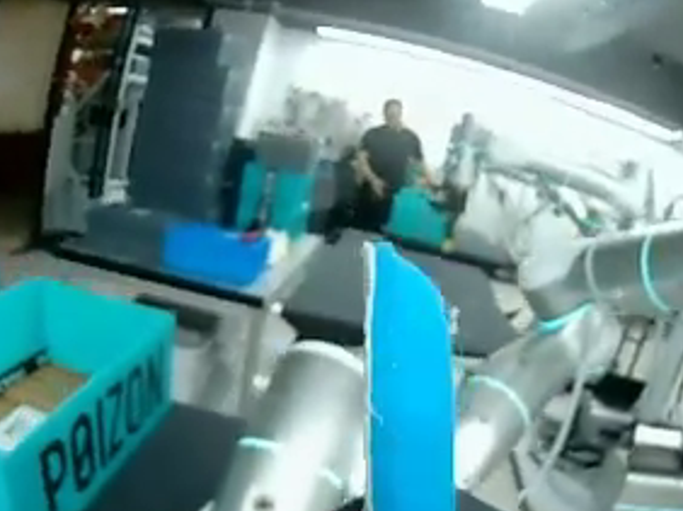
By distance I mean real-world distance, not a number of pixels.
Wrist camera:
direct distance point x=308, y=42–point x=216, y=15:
3.7 feet
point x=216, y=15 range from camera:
16.7 feet
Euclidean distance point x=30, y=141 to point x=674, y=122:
21.7 feet
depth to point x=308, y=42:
16.4 feet
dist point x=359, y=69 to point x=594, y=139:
8.1 feet
